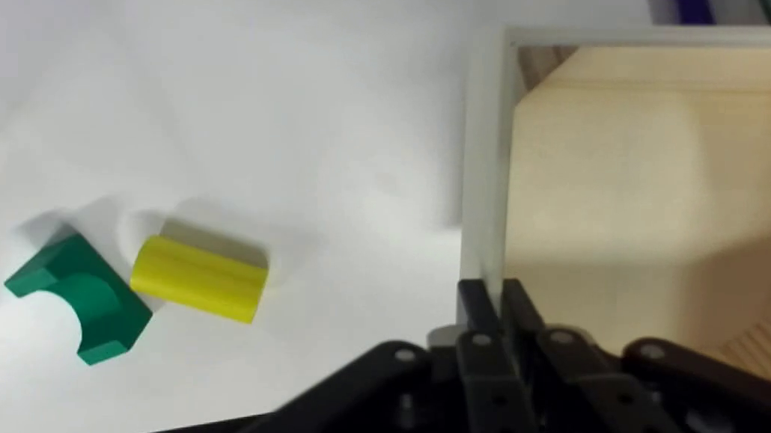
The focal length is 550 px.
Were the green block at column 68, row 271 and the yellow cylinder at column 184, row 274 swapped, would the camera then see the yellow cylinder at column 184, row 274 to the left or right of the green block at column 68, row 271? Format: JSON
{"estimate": "left"}

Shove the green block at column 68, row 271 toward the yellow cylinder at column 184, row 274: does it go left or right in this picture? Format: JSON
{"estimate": "right"}

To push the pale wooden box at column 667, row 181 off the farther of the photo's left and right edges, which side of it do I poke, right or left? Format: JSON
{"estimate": "right"}

